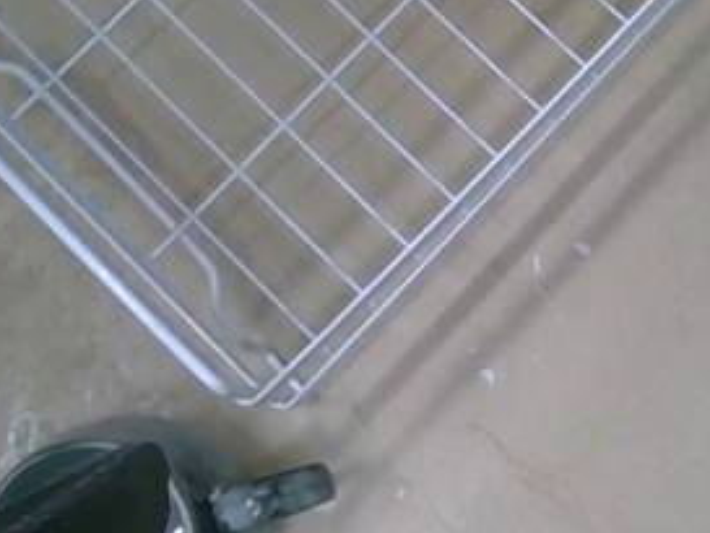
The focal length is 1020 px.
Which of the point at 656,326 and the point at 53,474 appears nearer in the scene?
the point at 53,474

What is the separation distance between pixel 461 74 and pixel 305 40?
7.4cm

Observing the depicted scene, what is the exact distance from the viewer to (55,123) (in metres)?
0.494

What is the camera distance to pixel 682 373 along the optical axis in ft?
1.429

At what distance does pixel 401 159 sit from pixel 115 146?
13.2 cm

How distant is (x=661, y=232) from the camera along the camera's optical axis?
44.6cm

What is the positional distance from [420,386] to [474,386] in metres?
0.024

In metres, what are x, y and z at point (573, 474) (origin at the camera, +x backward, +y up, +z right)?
(-0.436, -0.092, 0.097)

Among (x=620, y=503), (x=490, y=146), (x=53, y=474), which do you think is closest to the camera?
(x=53, y=474)

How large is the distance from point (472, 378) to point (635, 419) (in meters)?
0.075

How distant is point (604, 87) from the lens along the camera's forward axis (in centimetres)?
46.0

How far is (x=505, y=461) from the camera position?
442mm

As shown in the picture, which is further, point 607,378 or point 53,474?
point 607,378

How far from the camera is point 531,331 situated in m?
0.448

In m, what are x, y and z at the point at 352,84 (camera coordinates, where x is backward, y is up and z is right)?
(-0.477, 0.084, 0.000)

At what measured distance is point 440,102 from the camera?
0.467 meters

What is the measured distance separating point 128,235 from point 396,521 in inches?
6.98

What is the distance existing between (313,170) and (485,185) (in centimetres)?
7.9

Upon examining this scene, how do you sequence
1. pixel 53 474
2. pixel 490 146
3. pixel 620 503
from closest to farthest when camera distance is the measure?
pixel 53 474
pixel 620 503
pixel 490 146

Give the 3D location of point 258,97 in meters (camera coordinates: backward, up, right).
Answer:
(-0.481, 0.077, -0.042)

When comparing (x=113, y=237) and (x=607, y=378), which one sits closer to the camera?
(x=607, y=378)

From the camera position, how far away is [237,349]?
0.467m

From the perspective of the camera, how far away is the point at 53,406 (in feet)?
1.560
